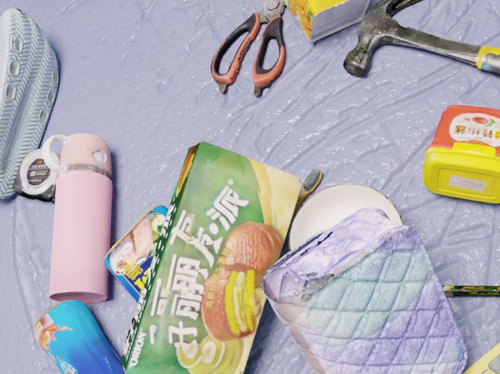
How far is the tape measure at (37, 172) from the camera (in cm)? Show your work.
Edges: (38, 149), (38, 199)
True size across the view: about 6.5 cm
Size in pixels = 199 - 149 = 50 px
Focal length: about 600 px
Depth = focal length * true size / size in pixels = 600 * 6.5 / 50 = 78.0 cm
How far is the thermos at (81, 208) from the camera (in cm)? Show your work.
Edges: (75, 133), (84, 303)
True size across the view: about 19.9 cm
Size in pixels = sqrt((84 - 75)^2 + (303 - 133)^2) = 170 px
Depth = focal length * true size / size in pixels = 600 * 19.9 / 170 = 70.2 cm
